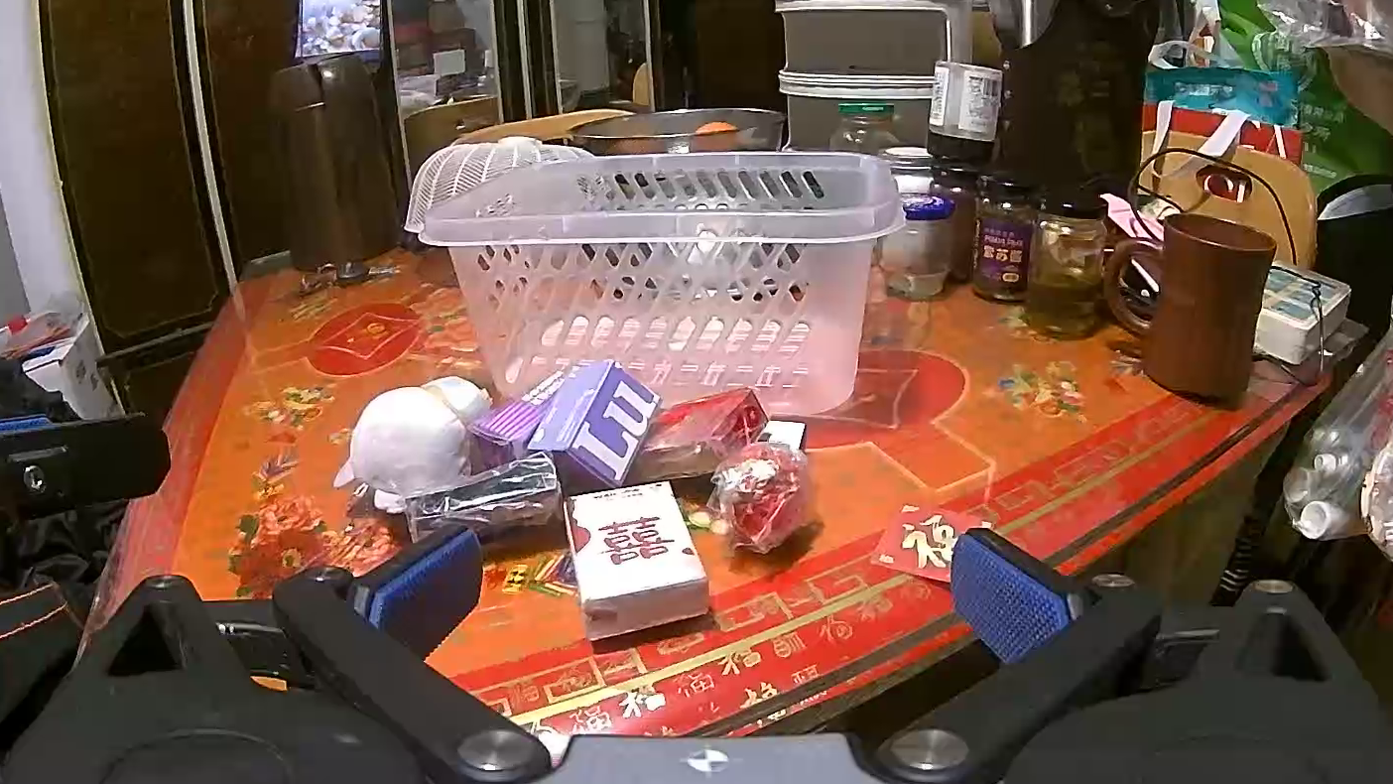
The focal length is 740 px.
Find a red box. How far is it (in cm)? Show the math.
Pixel: (706, 419)
Endpoints: (640, 453), (768, 419)
Apparent size = √((768 − 640)² + (453 − 419)²) = 132 px
Actual size ≈ 6.9 cm
Distance = focal length × actual size / apparent size = 740 × 6.9 / 132 = 38.7 cm
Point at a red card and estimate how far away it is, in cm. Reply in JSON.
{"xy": [926, 537], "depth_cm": 34.1}
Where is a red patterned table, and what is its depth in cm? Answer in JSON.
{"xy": [1024, 429], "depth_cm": 42.1}
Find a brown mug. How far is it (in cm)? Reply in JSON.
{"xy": [1203, 305], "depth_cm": 41.1}
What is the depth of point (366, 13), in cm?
108.1
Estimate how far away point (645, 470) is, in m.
0.378
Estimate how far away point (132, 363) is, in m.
1.111
